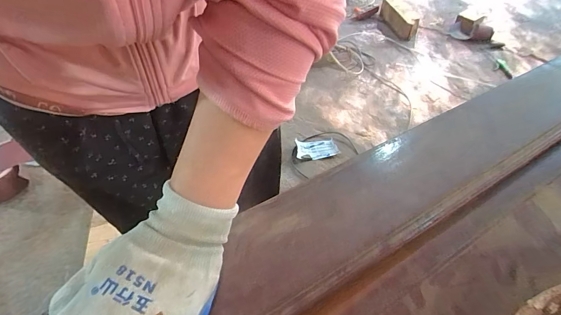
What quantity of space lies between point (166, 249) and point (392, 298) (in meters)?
0.188

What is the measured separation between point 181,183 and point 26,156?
1392 mm

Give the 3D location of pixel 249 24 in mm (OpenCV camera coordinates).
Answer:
(-19, -80, 194)

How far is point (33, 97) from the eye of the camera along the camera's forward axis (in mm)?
359

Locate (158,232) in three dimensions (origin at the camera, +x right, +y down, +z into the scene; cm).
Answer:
(-9.4, 5.8, 24.8)

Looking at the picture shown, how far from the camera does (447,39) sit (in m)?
2.349

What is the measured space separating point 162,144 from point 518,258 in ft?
1.501

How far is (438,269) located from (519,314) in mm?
107

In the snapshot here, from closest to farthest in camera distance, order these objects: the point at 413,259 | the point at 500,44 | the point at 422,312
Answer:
1. the point at 422,312
2. the point at 413,259
3. the point at 500,44

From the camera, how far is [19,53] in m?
0.297

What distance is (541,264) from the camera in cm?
28.6

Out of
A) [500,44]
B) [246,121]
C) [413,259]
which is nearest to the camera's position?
[246,121]

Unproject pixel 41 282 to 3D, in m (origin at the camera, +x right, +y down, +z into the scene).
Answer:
(-0.753, 0.394, 1.018)

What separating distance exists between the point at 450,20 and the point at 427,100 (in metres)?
1.120

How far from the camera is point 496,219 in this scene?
32.7 cm

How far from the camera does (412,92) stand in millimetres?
1842

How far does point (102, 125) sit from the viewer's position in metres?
0.418

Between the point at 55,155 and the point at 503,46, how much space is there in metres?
2.820

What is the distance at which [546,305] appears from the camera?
19.2 centimetres

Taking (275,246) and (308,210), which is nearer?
(275,246)

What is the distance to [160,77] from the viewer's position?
1.134ft

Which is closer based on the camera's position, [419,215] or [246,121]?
[246,121]
